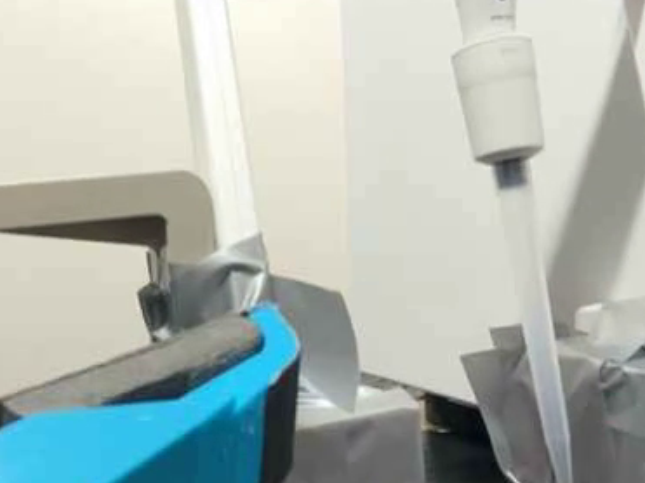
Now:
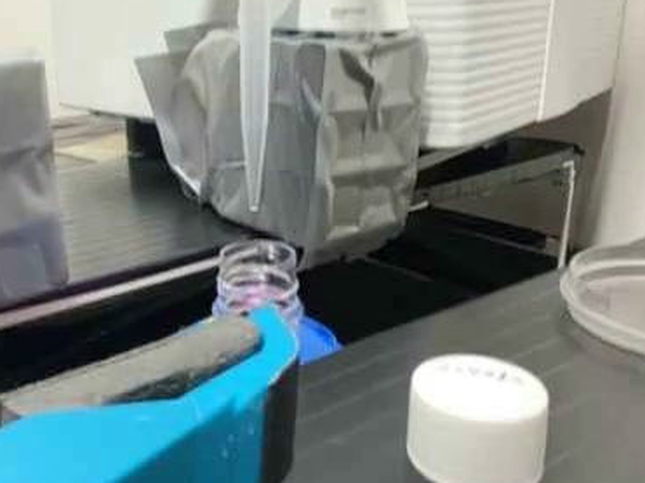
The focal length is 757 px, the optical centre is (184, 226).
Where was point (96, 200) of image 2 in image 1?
out of view
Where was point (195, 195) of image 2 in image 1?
out of view
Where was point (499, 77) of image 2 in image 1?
out of view
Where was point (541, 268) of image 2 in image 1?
out of view
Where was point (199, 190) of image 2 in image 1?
out of view
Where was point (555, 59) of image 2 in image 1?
out of view
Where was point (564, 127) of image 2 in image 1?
out of view
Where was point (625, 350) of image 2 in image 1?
out of view
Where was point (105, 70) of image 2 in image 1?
[409, 345]
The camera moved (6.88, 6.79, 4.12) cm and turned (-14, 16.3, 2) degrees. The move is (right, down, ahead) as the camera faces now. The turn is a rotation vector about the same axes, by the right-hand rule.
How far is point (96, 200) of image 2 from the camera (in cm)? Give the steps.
In image 1: out of view, so can't triangulate
Estimated depth ≈ 55.4 cm
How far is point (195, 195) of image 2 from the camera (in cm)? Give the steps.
In image 1: out of view, so can't triangulate
Estimated depth ≈ 53.2 cm
